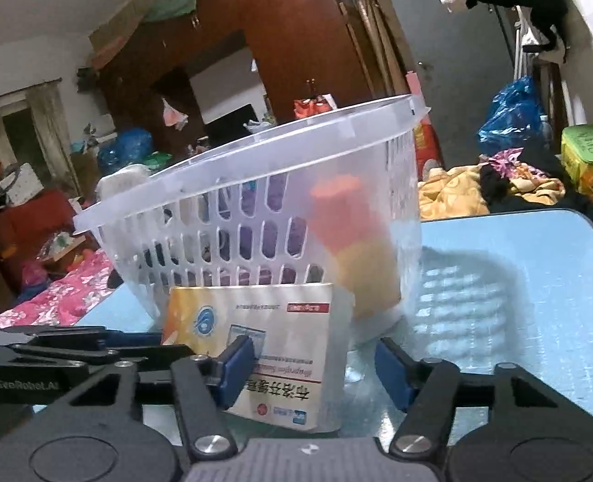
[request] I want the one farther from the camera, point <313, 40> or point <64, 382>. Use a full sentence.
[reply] Out of point <313, 40> and point <64, 382>, the one further from the camera is point <313, 40>.
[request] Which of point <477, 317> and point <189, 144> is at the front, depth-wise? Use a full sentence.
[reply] Of the two, point <477, 317> and point <189, 144>, the one nearest the camera is point <477, 317>.
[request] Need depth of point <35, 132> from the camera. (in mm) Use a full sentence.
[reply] In this image, the depth of point <35, 132> is roughly 2780 millimeters.
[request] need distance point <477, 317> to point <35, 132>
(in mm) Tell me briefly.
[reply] distance from point <477, 317> to point <35, 132> is roughly 4128 millimeters
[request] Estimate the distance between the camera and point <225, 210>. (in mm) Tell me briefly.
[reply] The range from the camera to point <225, 210> is 182 millimeters.
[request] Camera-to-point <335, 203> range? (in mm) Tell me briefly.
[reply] The depth at point <335, 203> is 161 millimeters.
